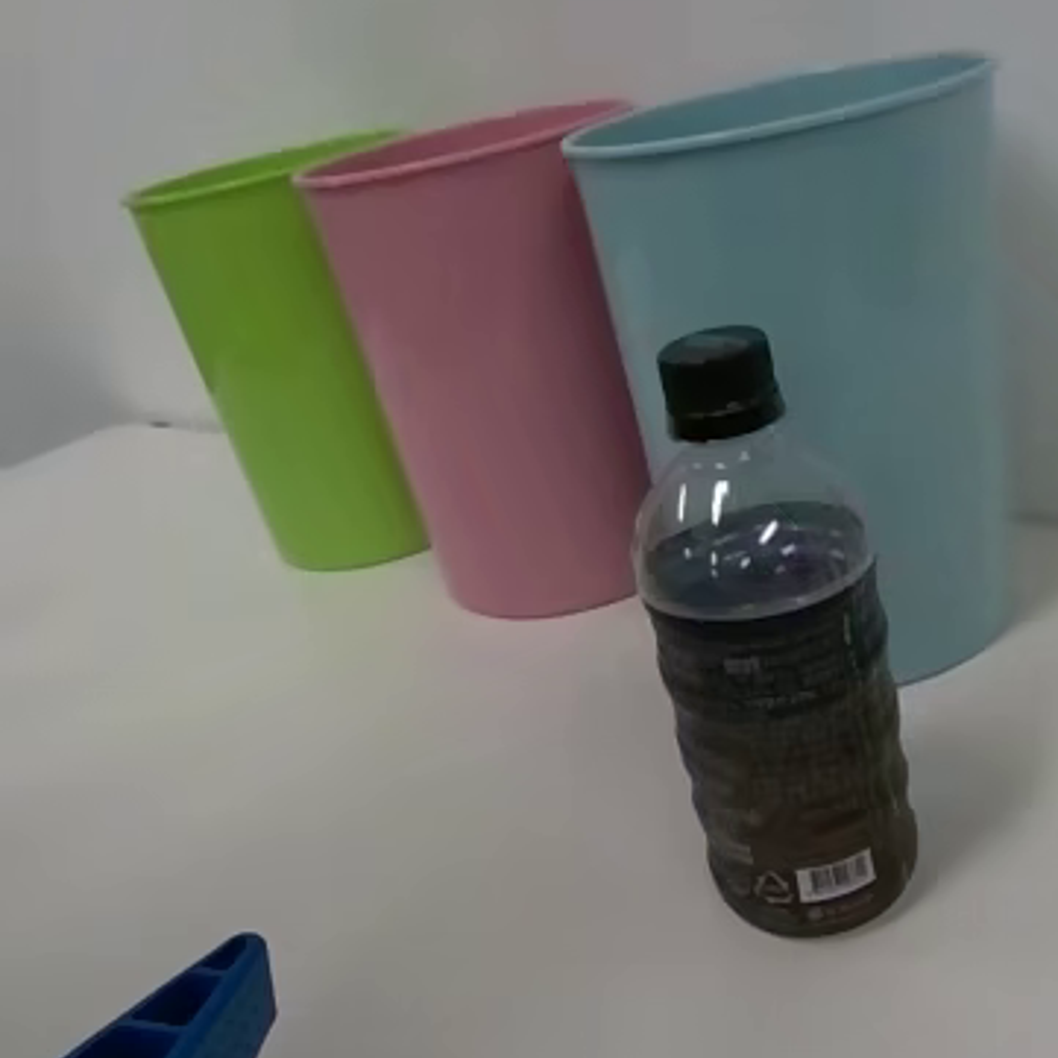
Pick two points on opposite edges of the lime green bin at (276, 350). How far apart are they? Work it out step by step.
True size ≈ 26.6 cm
Edge pixels: (260, 156), (358, 567)
Apparent size = √((358 − 260)² + (567 − 156)²) = 423 px
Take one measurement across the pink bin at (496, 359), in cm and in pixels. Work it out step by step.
True size ≈ 26.7 cm
Edge pixels: (457, 128), (565, 614)
Apparent size = √((565 − 457)² + (614 − 128)²) = 498 px
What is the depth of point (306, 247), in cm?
59.3
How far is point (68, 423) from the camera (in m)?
1.172
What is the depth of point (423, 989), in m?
0.377
